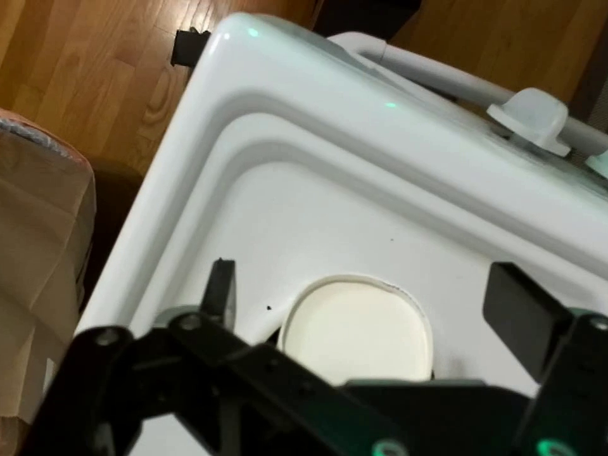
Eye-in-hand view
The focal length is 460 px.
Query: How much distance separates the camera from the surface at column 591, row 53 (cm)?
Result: 124.8
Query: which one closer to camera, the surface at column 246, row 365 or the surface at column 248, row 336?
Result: surface at column 246, row 365
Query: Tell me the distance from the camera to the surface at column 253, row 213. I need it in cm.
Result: 23.1
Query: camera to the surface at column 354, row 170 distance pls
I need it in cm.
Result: 22.2
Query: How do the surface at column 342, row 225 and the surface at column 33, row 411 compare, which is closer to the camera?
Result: surface at column 342, row 225
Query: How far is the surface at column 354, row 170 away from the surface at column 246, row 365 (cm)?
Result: 14.6
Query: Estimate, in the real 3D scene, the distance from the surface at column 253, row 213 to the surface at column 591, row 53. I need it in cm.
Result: 134.1
